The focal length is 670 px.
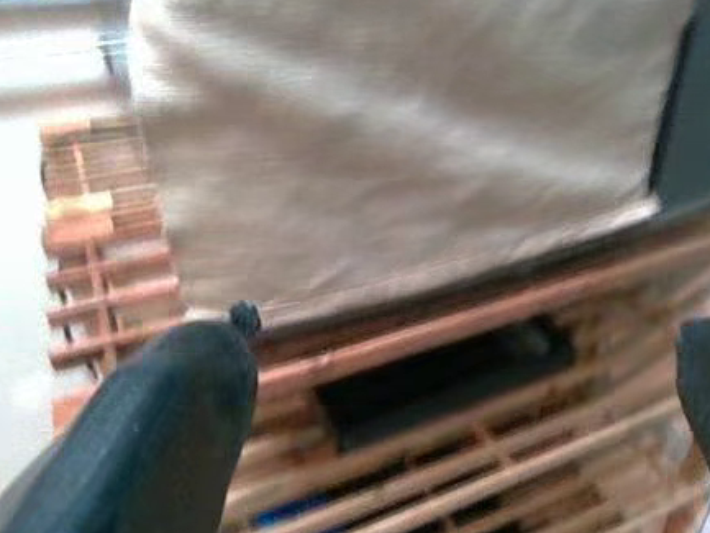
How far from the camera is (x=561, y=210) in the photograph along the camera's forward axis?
454 millimetres

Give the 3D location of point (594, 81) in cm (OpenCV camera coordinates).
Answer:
(15.1, -11.7, 41.1)

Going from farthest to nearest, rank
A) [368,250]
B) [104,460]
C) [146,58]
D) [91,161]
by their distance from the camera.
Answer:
[91,161]
[368,250]
[146,58]
[104,460]

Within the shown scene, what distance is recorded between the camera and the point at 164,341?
0.09 meters

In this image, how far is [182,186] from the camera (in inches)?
13.54

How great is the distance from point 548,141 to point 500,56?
0.248 ft

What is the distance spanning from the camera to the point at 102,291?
49.2 centimetres

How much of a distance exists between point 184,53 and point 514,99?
0.19 m

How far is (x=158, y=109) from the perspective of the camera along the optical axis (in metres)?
0.32

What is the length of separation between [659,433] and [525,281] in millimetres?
433

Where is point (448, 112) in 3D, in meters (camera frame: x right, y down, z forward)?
(0.053, -0.086, 0.374)

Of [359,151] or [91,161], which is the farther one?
[91,161]

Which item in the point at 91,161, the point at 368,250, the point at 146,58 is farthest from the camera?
the point at 91,161

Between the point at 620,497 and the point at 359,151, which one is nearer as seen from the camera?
the point at 359,151

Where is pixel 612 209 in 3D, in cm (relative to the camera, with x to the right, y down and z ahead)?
(19.1, -4.3, 48.3)

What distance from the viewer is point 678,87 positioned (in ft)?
1.51

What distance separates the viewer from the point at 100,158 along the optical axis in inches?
29.13

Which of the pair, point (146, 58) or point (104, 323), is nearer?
point (146, 58)

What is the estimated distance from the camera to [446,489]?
0.63m

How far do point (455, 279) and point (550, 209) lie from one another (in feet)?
0.27

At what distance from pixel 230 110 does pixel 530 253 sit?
0.23 meters

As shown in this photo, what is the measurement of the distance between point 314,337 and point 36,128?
0.54 meters

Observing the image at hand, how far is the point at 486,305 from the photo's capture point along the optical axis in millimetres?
472
